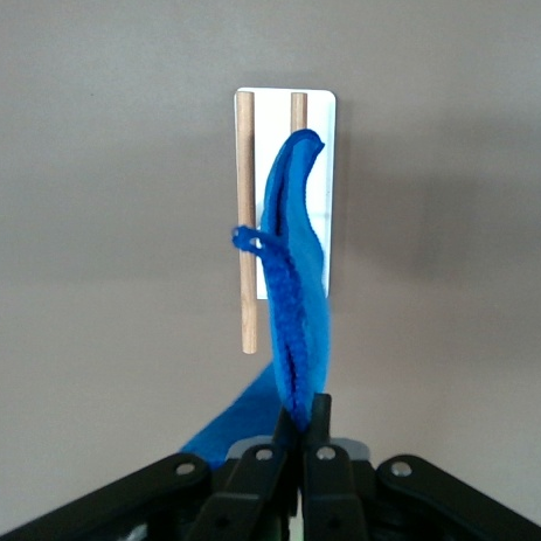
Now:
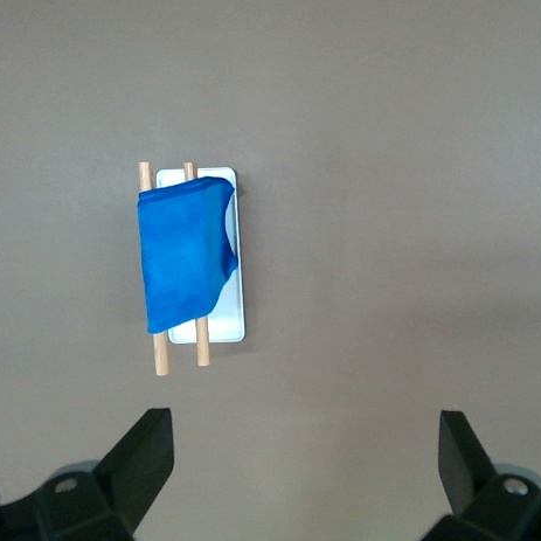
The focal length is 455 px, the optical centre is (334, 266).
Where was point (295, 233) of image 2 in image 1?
[401, 180]
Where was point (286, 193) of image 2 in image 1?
[397, 129]
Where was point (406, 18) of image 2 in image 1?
out of view
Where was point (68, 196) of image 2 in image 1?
[120, 113]
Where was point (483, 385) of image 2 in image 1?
out of view
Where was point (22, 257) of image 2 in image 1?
[66, 185]
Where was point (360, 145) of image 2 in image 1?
[500, 73]
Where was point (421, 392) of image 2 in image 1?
[516, 366]
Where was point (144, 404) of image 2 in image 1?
[209, 357]
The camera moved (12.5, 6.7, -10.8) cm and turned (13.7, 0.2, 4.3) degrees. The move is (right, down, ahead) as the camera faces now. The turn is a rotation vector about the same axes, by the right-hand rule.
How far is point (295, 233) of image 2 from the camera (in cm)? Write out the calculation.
Match in image 1: (401, 180)
Lens distortion: small
Corrected for the turn = (401, 180) rotated by (-13.7, -0.2, -4.3) degrees = (396, 285)
Parallax in x = 396 - 295 = 101 px
Pixels from centre = 396 - 334 = 62 px
Depth = (focal length * move right - pixels from centre * move ahead) / parallax = (455 * 12.5 - 62 * (-10.8)) / 101 = (5687.5 - (-669.6)) / 101 = 6357.1 / 101 = 62.9 cm
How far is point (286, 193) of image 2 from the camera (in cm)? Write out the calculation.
Match in image 1: (397, 129)
Lens distortion: small
Corrected for the turn = (397, 129) rotated by (-13.7, -0.2, -4.3) degrees = (387, 238)
Parallax in x = 387 - 286 = 101 px
Pixels from centre = 387 - 334 = 53 px
Depth = (focal length * move right - pixels from centre * move ahead) / parallax = (455 * 12.5 - 53 * (-10.8)) / 101 = (5687.5 - (-572.4)) / 101 = 6259.9 / 101 = 62.0 cm
